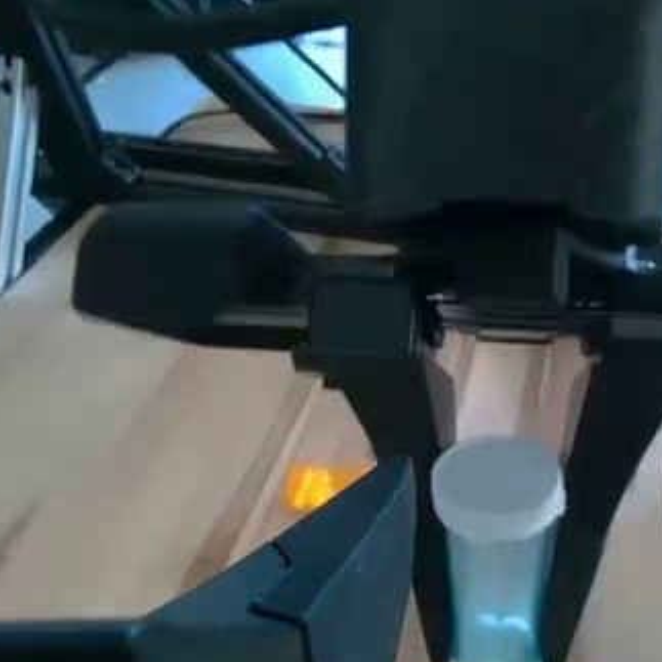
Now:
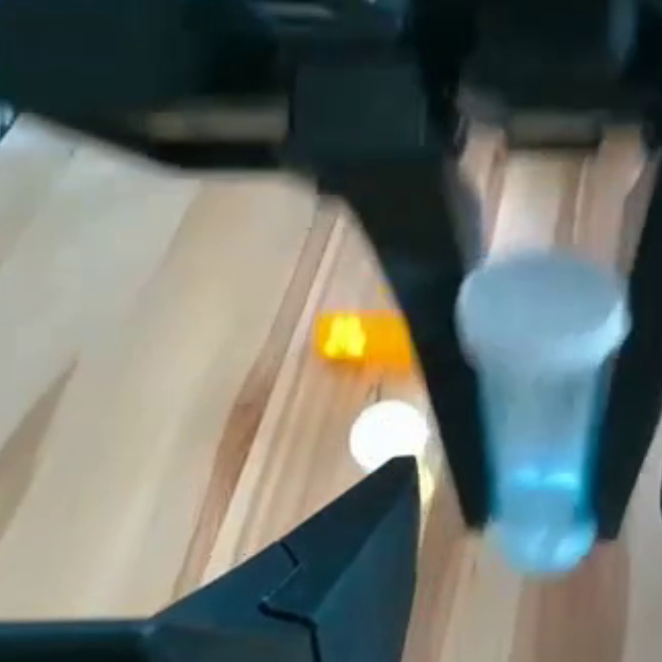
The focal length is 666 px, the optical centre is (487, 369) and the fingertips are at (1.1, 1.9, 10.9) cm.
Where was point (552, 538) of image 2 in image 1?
out of view
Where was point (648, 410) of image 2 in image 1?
[588, 563]
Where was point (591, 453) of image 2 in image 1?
[539, 603]
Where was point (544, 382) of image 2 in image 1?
[499, 542]
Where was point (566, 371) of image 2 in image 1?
[516, 537]
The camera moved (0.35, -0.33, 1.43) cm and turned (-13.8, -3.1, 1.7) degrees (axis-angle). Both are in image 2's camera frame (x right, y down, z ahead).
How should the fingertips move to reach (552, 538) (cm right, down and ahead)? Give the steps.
Same point in image 1: out of view, so can't triangulate
Depth by eye ≈ 12.8 cm
Right of the camera = (x − centre x) × depth / focal length = (552 − 487) × 12.8 / 666 = 1.2 cm
Down from the camera = (y − centre y) × depth / focal length = (538 − 369) × 12.8 / 666 = 3.2 cm
Offset = (right, down, depth) − fingertips = (1.2, 3.2, 12.8) − (1.1, 1.9, 10.9) = (0.1, 1.3, 1.9) cm
Would closing now pinch that exact spot? no
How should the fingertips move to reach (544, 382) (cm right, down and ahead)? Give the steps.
Same point in image 1: (499, 542)
Lens distortion: small
Corrected for the turn = (499, 542) rotated by (13.8, 3.1, -1.7) degrees = (537, 377)
Parallax in x = 537 − 544 = -7 px, too small to triangulate
Depth by eye ≈ 10.5 cm
Right of the camera = (x − centre x) × depth / focal length = (544 − 487) × 10.5 / 666 = 0.9 cm
Down from the camera = (y − centre y) × depth / focal length = (382 − 369) × 10.5 / 666 = 0.2 cm
Offset = (right, down, depth) − fingertips = (0.9, 0.2, 10.5) − (1.1, 1.9, 10.9) = (-0.2, -1.7, -0.4) cm
Would closing now pinch that exact spot? maybe
